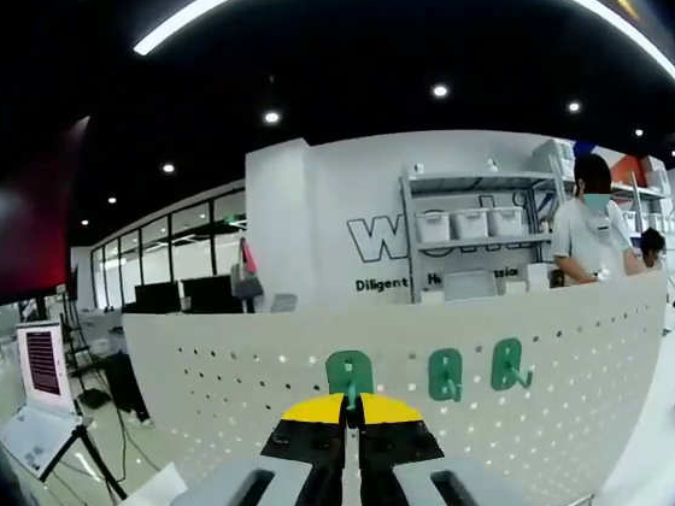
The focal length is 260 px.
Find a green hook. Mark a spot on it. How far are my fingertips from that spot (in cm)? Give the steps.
Where the fingertips would meet: pixel (373, 380), depth ≈ 12.8 cm
Green hook: pixel (348, 371), depth ≈ 13.0 cm
Ahead = object depth - fingertip depth = 13.0 - 12.8 = 0.2 cm
Right of the fingertips ≈ -1.3 cm
Down from the fingertips ≈ -0.4 cm
Distance = √(ahead² + right² + down²) = √(0.2² + (-1.3)² + (-0.4)²) = 1.4 cm
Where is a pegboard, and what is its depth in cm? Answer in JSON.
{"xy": [445, 425], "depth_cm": 17.6}
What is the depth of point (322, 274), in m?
2.69
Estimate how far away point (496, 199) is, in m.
2.34
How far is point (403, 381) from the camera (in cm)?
18.0
